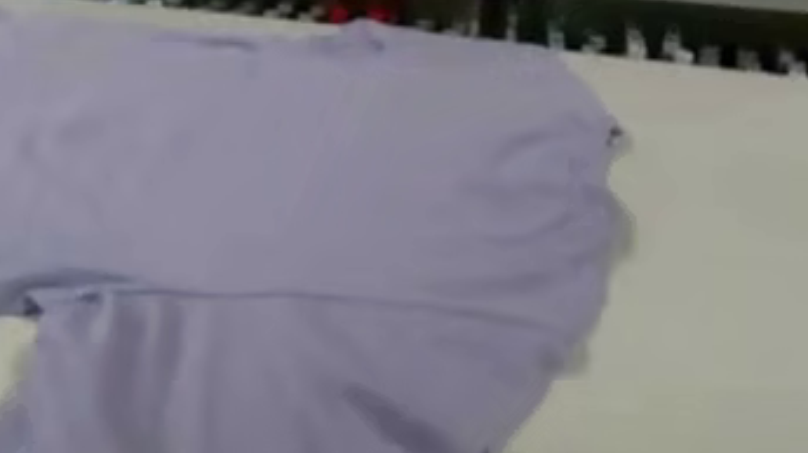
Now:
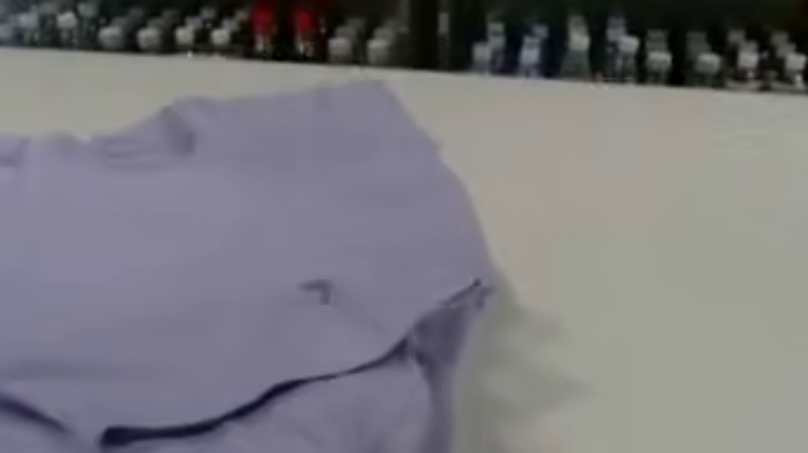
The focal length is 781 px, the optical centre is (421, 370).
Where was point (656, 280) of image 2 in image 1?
[734, 211]
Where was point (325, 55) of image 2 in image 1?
hidden
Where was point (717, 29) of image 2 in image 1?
[768, 49]
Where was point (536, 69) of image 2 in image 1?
hidden
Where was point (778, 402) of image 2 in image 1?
out of view
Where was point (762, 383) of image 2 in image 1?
out of view
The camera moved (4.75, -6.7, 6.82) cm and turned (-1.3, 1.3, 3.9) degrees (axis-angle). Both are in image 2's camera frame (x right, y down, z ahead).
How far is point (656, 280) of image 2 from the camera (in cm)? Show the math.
Same point in image 1: (734, 211)
Lens distortion: small
Without the rotation = (734, 211) rotated by (1.3, -1.3, -3.9) degrees = (703, 174)
Disparity in y = 174 − 280 = -106 px
Pixels from centre = 174 − 370 = -196 px
Depth = (focal length × move down − pixels from centre × move ahead) / disparity = (781 × (-6.7) − (-196) × 6.82) / (-106) = (-5232.7 − (-1336.72)) / (-106) = -3895.98 / (-106) = 36.8 cm
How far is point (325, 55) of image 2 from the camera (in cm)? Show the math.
Same point in image 1: hidden, so can't triangulate
Estimated depth ≈ 140.3 cm
